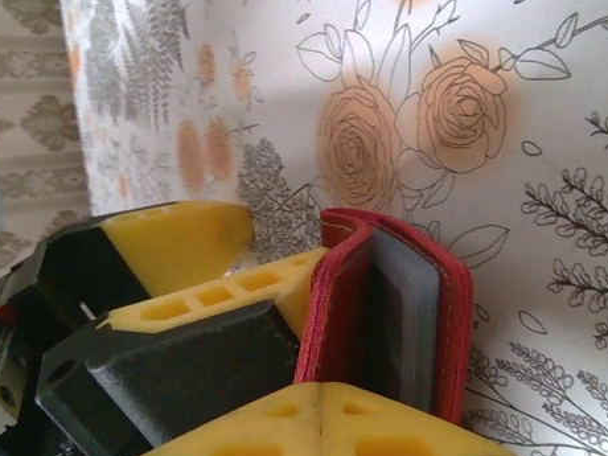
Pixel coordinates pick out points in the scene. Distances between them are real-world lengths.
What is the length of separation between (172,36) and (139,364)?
0.706 ft

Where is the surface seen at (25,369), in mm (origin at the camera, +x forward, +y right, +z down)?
(142, -75, 38)

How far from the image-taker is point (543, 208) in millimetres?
102

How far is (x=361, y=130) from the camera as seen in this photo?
14.8cm

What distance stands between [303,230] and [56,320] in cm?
8.5

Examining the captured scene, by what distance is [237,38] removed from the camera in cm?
20.7

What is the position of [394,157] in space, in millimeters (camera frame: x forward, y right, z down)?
(138, 24, -19)

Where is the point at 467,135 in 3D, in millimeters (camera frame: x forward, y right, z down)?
(115, 37, -21)

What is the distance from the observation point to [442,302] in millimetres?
104

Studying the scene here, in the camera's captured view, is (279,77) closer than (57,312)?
No

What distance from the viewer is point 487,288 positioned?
118 millimetres

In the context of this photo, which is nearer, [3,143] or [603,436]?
[603,436]

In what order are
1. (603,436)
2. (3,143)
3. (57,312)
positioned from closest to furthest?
1. (603,436)
2. (57,312)
3. (3,143)

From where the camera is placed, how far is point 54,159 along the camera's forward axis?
2.073 feet

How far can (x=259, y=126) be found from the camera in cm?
20.2

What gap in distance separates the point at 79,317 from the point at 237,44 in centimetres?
12.0

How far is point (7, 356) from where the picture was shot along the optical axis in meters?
0.138

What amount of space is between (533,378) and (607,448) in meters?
0.018

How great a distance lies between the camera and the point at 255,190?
21.5 cm

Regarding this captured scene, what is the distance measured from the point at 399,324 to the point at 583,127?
52 mm

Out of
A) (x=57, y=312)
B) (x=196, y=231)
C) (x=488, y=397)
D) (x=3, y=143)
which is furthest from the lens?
(x=3, y=143)

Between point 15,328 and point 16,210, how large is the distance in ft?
1.740
